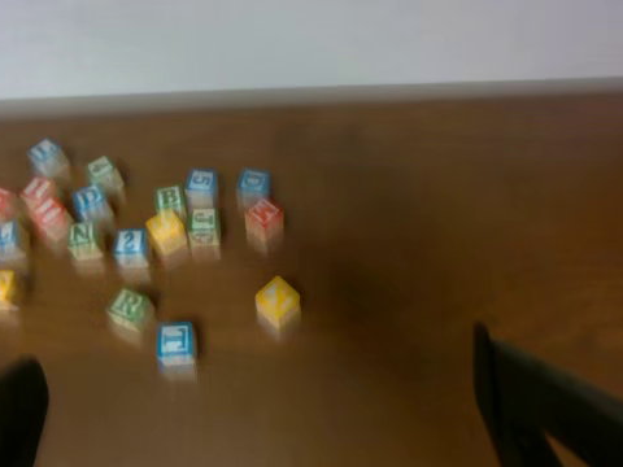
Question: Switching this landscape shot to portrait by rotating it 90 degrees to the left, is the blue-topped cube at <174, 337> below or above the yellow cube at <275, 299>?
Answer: Below

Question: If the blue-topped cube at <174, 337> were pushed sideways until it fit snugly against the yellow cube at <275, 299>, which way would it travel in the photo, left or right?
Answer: Right

